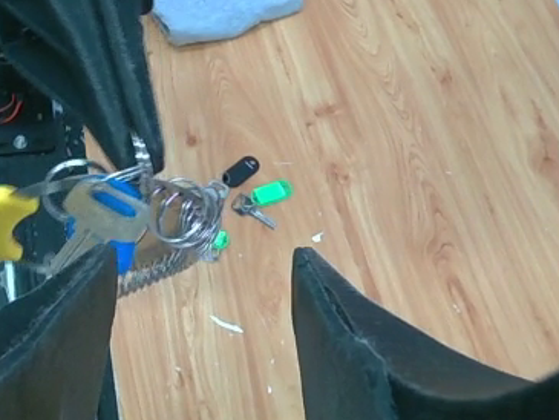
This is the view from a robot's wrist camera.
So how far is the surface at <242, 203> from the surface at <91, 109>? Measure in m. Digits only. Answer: 0.454
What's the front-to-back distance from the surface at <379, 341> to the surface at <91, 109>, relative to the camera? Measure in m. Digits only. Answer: 0.090
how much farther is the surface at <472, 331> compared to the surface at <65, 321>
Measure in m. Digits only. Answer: 0.536
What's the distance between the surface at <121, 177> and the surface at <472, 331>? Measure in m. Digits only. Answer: 0.536
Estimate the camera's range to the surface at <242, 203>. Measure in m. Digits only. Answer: 0.632
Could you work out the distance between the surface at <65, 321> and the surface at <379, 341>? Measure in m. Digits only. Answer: 0.050
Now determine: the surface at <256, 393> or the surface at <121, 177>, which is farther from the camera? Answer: surface at <256, 393>
